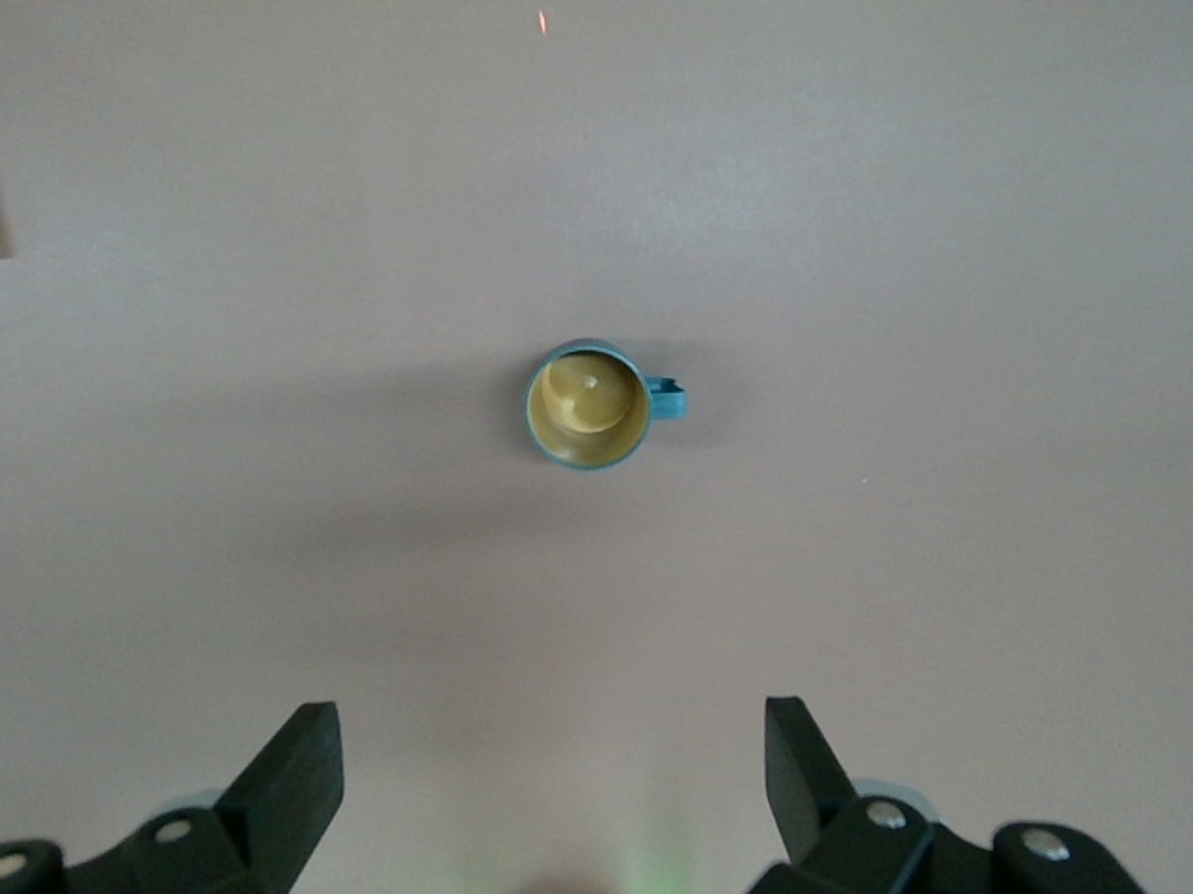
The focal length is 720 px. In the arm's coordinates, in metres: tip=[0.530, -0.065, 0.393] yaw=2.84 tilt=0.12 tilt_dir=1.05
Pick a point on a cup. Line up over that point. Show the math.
Cup: at (593, 405)
Where the gripper would land: (594, 408)
Offset right in the image ~ -0.002 m
Offset up in the image ~ 0.003 m
Image right, in the arm's axes = (cos(yaw), sin(yaw)) = (cos(2.84), sin(2.84)) = (-0.955, 0.297)
Image up, in the arm's axes = (-sin(yaw), cos(yaw)) = (-0.297, -0.955)
Move = offset right * image right + offset up * image up = -0.002 * (-0.955, 0.297) + 0.003 * (-0.297, -0.955) = (0.001, -0.003) m
New position = tip + move = (0.530, -0.065) + (0.001, -0.003) = (0.531, -0.068) m
Distance to move = sqrt(0.001**2 + (-0.003)**2) = 0.003 m
Lined up to begin with (within 0.02 m)? 0.003 < 0.02, so yes
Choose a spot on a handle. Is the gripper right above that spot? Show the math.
Handle: at (668, 399)
Where the gripper would land: (594, 408)
Offset right in the image ~ 0.052 m
Offset up in the image ~ 0.012 m
Image right, in the arm's axes = (cos(yaw), sin(yaw)) = (cos(2.84), sin(2.84)) = (-0.955, 0.297)
Image up, in the arm's axes = (-sin(yaw), cos(yaw)) = (-0.297, -0.955)
Move = offset right * image right + offset up * image up = 0.052 * (-0.955, 0.297) + 0.012 * (-0.297, -0.955) = (-0.053, 0.004) m
New position = tip + move = (0.530, -0.065) + (-0.053, 0.004) = (0.477, -0.061) m
Distance to move = sqrt((-0.053)**2 + 0.004**2) = 0.053 m
Lined up (within 0.02 m)? 0.053 >= 0.02, so no
